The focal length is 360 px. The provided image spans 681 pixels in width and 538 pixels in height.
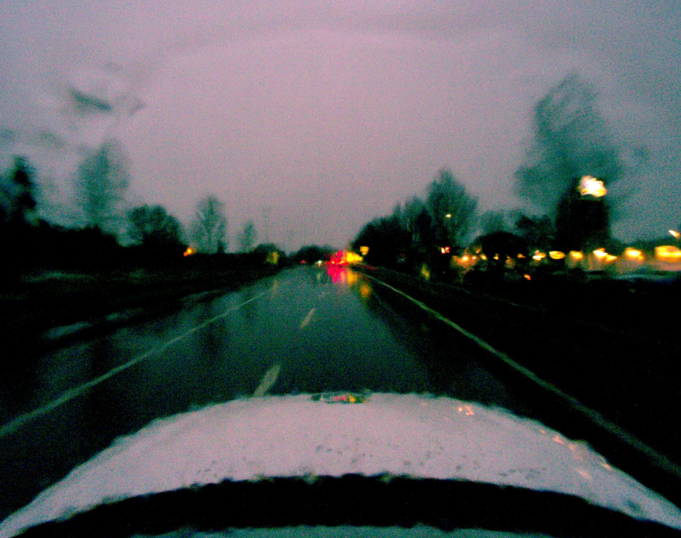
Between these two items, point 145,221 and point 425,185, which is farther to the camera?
point 425,185

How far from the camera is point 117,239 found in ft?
53.5

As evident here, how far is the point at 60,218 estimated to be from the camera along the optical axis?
14.9 meters

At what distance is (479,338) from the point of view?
676 cm

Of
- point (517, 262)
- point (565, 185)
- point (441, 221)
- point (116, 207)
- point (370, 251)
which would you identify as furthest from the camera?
point (370, 251)

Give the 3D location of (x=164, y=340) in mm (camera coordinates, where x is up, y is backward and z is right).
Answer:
(-1330, -6800, -3330)

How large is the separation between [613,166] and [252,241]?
4100 cm

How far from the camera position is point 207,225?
31057mm

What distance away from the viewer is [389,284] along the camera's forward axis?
19896 millimetres

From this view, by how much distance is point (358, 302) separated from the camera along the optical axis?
4868 centimetres

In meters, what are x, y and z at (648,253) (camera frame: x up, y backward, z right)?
(2.10, -49.09, 41.54)

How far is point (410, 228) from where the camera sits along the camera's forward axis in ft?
105

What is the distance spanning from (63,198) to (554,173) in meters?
18.3

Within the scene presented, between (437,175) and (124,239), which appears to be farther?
(437,175)

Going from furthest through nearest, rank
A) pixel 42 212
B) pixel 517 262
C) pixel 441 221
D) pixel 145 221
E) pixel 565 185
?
pixel 42 212 → pixel 441 221 → pixel 145 221 → pixel 517 262 → pixel 565 185

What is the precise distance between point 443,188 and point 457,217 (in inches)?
77.4

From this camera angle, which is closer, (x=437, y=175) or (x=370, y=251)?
(x=437, y=175)

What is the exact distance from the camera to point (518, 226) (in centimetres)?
1089

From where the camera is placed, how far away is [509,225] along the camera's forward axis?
35.8 feet

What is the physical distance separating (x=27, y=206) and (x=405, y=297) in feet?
125

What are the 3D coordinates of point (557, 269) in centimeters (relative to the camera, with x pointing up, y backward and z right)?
(-2, -1061, 635)

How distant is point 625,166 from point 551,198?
72.1 inches

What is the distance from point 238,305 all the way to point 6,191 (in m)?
34.8
